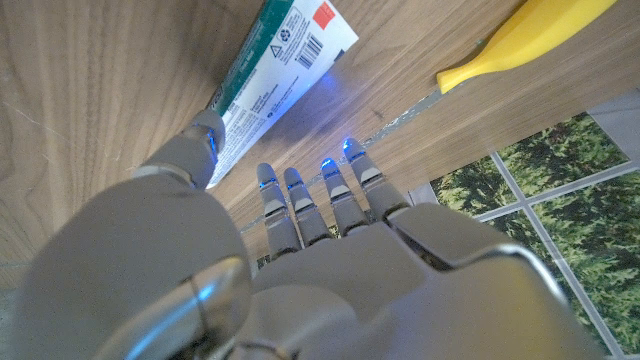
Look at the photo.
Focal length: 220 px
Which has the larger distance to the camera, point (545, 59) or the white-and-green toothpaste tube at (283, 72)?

point (545, 59)

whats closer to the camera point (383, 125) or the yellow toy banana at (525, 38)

yellow toy banana at (525, 38)

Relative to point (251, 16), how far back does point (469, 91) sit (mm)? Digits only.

99

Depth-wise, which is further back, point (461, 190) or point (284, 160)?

point (461, 190)

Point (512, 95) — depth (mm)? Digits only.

240

